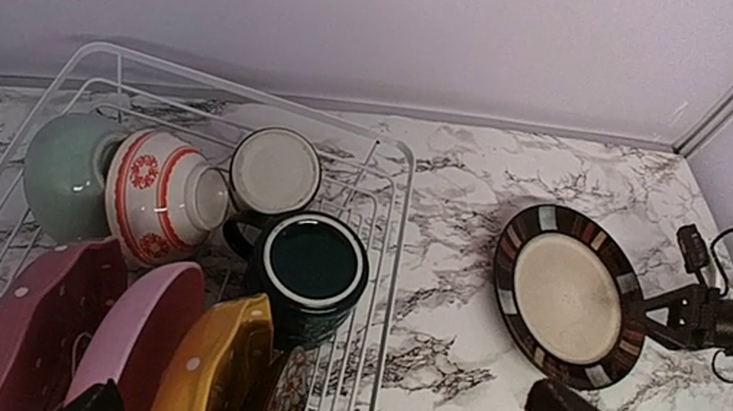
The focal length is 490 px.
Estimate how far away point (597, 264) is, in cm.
51.8
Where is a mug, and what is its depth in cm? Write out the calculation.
Position in the image: (306, 259)
Edge pixels: (283, 214), (330, 334)
Size in pixels = sqrt((330 - 283)**2 + (334 - 214)**2) = 129 px
Real size ~ 9.3 cm
Distance = focal length * real size / size in pixels = 490 * 9.3 / 129 = 35.3 cm
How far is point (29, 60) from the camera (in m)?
0.492
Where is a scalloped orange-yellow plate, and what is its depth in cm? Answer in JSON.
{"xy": [222, 355], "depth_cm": 20.1}
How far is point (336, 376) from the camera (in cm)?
39.2
